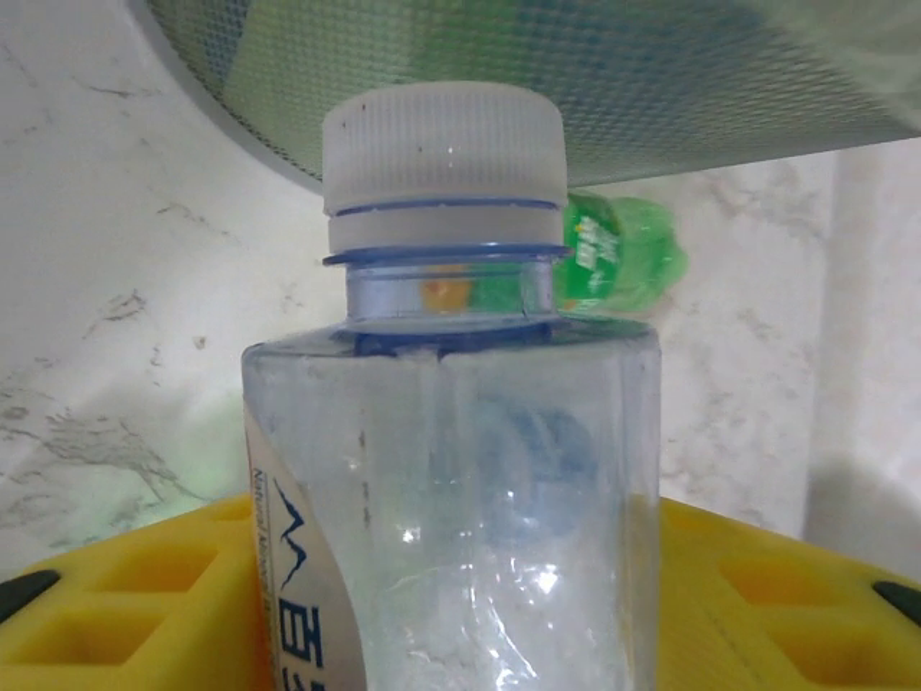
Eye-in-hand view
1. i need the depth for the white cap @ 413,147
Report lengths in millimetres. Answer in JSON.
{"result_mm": 61}
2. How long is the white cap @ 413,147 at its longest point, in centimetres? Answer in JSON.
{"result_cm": 2.9}
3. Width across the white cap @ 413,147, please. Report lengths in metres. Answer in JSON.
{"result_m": 0.018}
